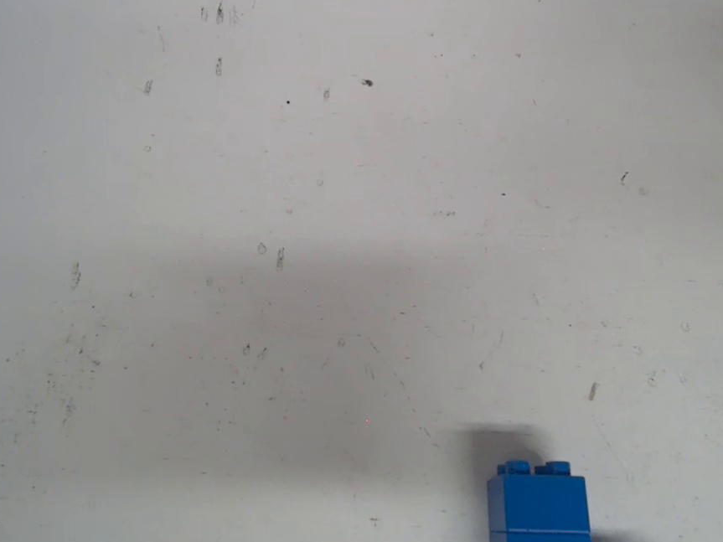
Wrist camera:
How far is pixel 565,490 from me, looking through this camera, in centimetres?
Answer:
About 21.0 centimetres from the camera.
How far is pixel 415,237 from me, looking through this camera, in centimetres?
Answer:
About 28.4 centimetres from the camera.
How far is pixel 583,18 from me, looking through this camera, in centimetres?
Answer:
About 33.7 centimetres from the camera.
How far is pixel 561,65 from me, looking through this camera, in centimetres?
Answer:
About 32.4 centimetres from the camera.
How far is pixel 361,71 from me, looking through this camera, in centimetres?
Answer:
About 32.3 centimetres from the camera.
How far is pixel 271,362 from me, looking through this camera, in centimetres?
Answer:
About 26.1 centimetres from the camera.
